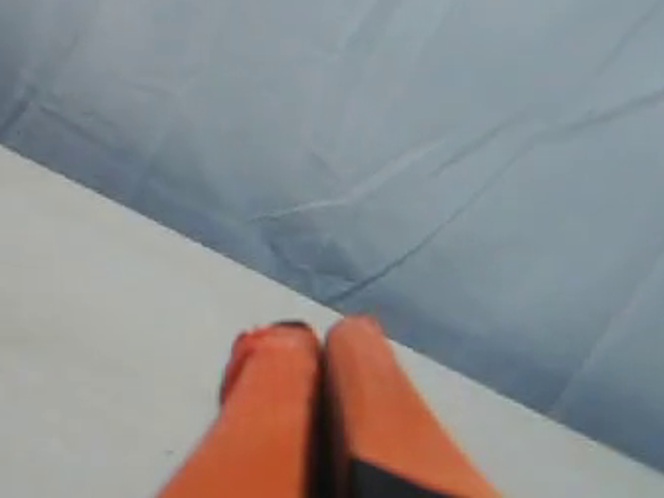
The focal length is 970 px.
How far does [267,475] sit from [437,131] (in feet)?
2.178

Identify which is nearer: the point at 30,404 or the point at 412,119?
the point at 30,404

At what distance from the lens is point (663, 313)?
80.0cm

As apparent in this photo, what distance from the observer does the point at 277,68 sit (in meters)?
0.711

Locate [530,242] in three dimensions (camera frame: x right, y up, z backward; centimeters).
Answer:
(15.6, 0.6, -77.3)

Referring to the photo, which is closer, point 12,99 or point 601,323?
point 12,99

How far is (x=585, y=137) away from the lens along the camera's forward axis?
0.736m

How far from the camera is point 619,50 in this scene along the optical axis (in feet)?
2.321

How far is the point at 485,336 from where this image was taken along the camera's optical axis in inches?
31.87

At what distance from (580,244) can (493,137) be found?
115 millimetres

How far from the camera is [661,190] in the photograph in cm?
75.5

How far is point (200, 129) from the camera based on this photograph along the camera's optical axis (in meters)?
0.731

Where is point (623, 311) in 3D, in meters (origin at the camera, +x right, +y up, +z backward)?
(0.233, -0.049, -0.800)

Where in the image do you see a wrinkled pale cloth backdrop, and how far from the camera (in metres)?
[471, 4], 0.692 metres

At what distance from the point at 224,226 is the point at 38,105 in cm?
16.9

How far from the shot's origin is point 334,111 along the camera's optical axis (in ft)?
2.382

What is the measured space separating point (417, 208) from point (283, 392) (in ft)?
2.190
